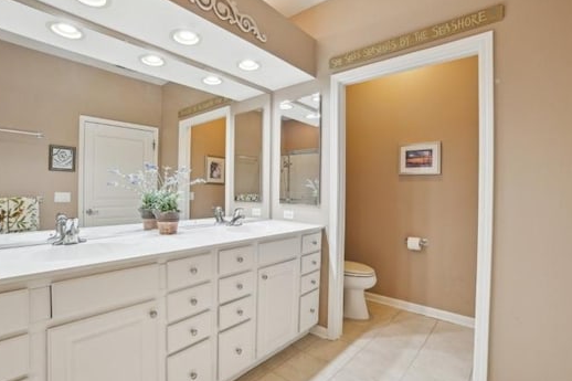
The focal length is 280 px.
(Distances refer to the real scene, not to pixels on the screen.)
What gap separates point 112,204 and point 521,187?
2.29m

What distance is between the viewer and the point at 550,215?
1.51 meters

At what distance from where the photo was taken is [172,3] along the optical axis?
136cm

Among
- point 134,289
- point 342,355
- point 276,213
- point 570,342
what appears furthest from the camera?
point 276,213

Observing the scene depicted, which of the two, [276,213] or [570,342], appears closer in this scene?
[570,342]

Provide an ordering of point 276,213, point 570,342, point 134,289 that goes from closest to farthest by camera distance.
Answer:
point 134,289 → point 570,342 → point 276,213

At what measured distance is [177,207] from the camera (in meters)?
1.80

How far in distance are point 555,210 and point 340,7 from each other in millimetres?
1971

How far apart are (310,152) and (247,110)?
68cm

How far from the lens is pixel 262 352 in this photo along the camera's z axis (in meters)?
1.75

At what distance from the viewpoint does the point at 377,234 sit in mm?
3079

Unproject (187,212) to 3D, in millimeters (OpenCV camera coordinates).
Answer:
(-747, 168, 2041)

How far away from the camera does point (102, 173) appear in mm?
1529

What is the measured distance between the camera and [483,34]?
1.70m

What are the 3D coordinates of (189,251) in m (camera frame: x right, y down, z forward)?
(-0.47, 0.29, 1.31)

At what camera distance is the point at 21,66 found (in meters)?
1.27

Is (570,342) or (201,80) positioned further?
(201,80)

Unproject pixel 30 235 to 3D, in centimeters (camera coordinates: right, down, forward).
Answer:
(-127, 23, 129)

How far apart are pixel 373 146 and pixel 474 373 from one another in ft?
6.87

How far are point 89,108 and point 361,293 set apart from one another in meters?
2.54

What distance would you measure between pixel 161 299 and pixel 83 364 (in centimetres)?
34

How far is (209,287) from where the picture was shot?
142 cm

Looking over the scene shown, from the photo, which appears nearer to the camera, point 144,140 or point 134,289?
point 134,289
